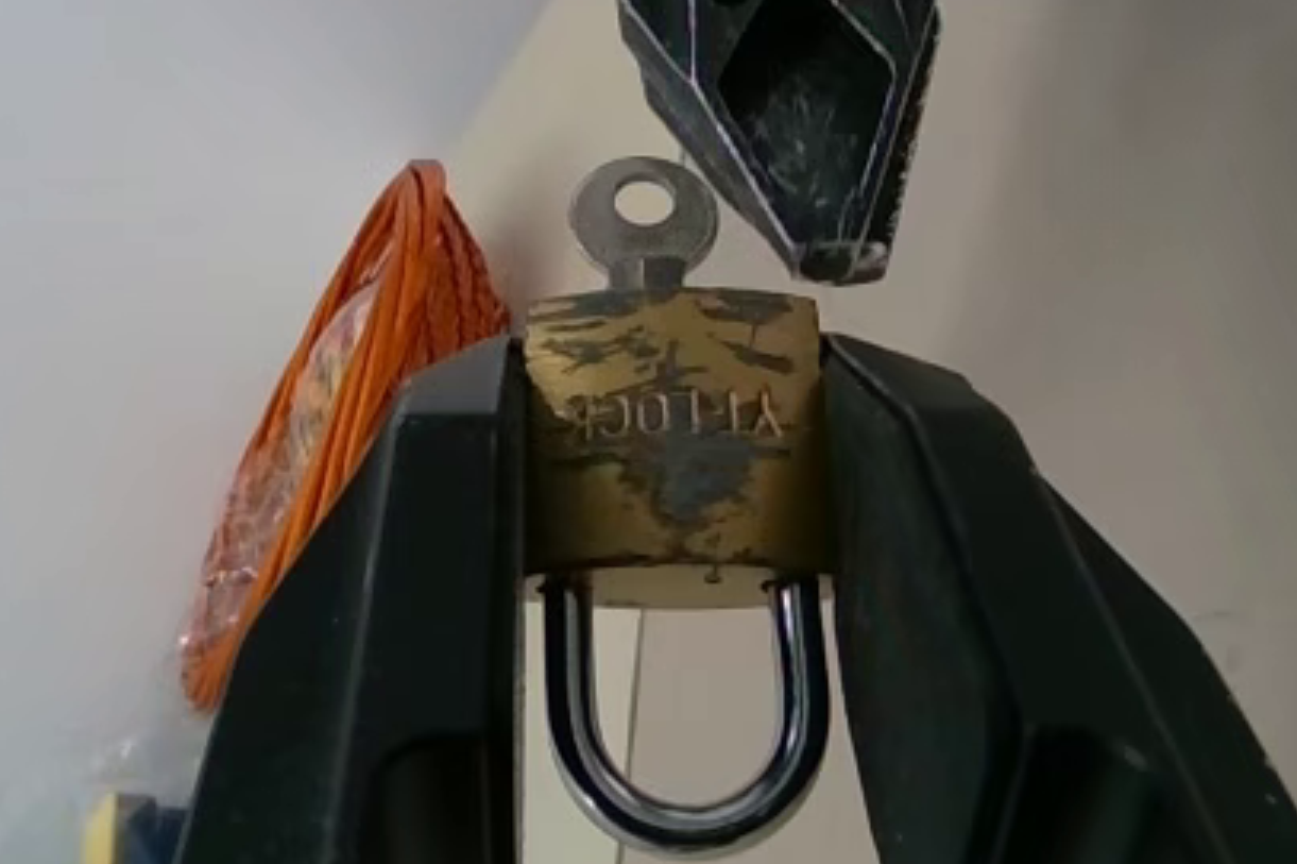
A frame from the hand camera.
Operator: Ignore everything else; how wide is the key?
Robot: 0.5 inches
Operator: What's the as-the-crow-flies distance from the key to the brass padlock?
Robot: 0.9 inches
